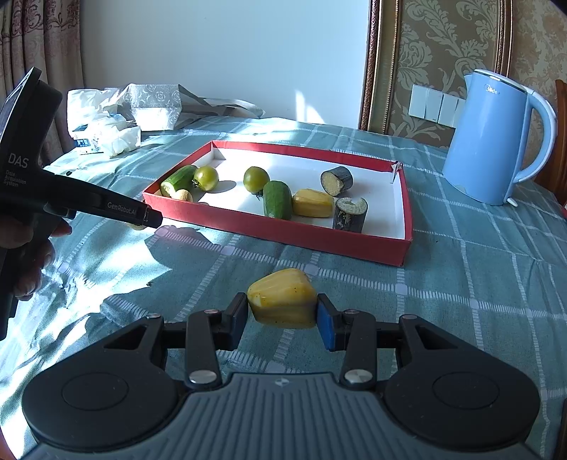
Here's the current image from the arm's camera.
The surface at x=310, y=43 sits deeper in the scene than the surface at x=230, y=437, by 0.574 m.
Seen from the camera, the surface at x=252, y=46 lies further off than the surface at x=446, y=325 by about 0.469 m.
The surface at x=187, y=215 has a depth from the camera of 0.293 m.
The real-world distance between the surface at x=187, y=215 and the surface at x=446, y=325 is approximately 0.295 m.
